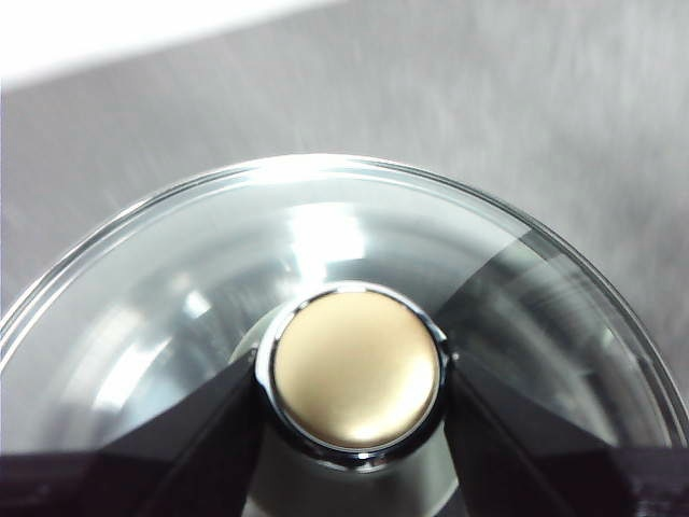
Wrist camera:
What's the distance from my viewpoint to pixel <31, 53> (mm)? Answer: 519
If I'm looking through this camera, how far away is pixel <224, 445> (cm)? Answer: 9.4
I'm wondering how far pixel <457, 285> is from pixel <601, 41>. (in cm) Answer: 59.9
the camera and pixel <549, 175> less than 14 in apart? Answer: No.
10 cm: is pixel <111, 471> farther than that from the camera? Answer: No.
